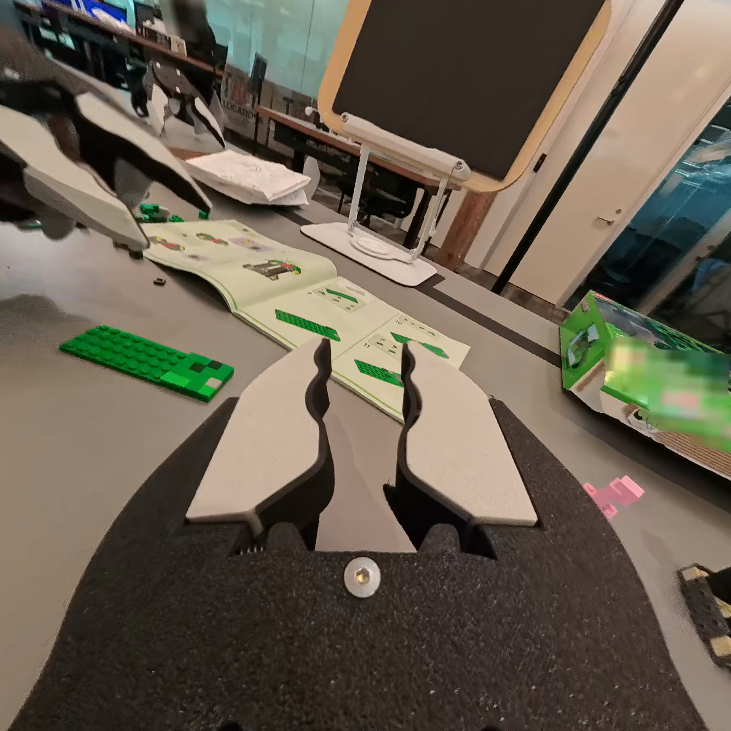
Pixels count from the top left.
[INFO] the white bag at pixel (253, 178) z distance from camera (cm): 50.6
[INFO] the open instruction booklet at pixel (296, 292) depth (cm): 34.2
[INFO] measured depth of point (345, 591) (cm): 4.8
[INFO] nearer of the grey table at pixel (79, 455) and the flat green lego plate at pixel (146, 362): grey table
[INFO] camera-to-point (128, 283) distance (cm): 26.7
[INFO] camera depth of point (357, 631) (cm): 4.3
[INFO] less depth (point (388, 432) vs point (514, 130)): point (388, 432)
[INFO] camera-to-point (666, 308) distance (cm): 291.9
